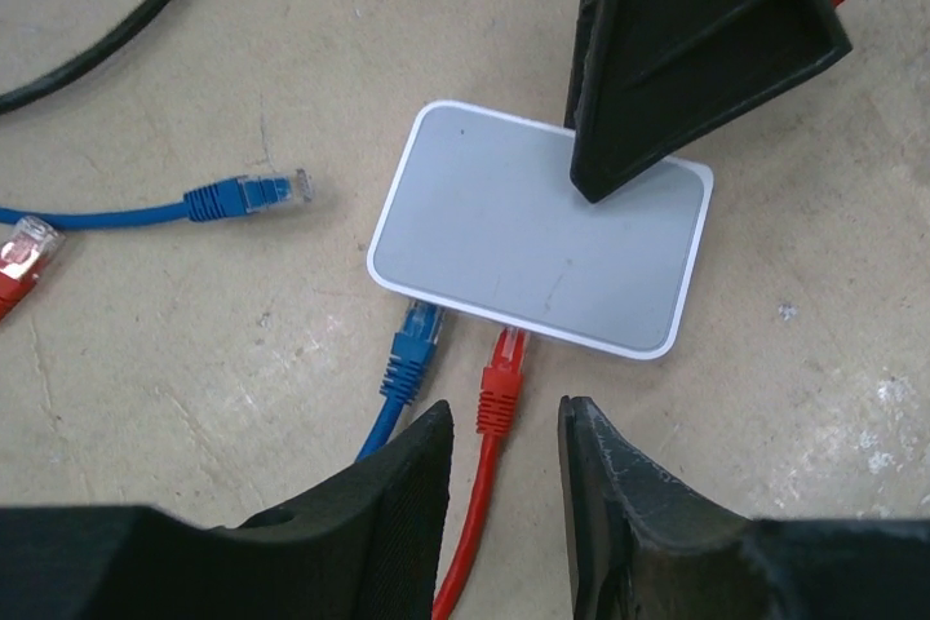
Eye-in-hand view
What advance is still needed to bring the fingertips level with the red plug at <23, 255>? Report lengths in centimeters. 7.1 centimeters
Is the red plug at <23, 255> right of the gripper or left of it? left
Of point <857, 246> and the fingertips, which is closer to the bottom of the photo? the fingertips
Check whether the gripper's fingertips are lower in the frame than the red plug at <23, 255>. yes
